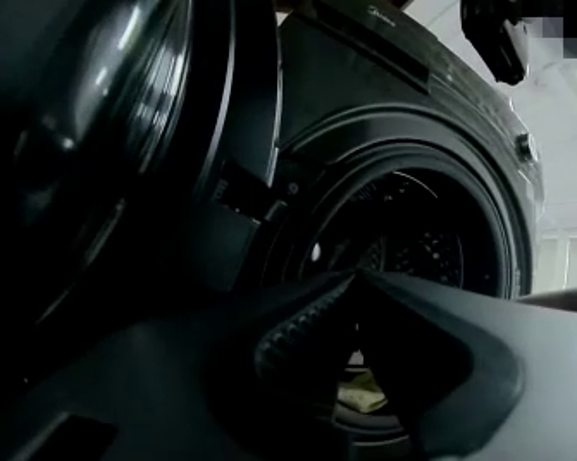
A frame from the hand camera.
Can you tell if the spot at (467, 121) is more than 40 centimetres away from the camera? Reply YES or NO.
NO
depth from camera for the spot at (326, 150)
Answer in a sentence.
From the look of it, the spot at (326, 150) is 22.9 centimetres from the camera.
Length of the straight line joining the spot at (397, 47) and the spot at (347, 4)? Answer in a sentence.
The actual distance between the spot at (397, 47) and the spot at (347, 4) is close to 8.5 centimetres.
What distance is the spot at (341, 0) from the camera at? Answer in a sentence.
The photo places the spot at (341, 0) at a depth of 22.2 centimetres.
How far does the spot at (397, 47) lie from the point of view of this shot? Answer in a sentence.
The distance between the lens and the spot at (397, 47) is 23.9 centimetres.
i need the depth for the spot at (412, 140)
Answer in a sentence.
The depth at the spot at (412, 140) is 25.7 centimetres.
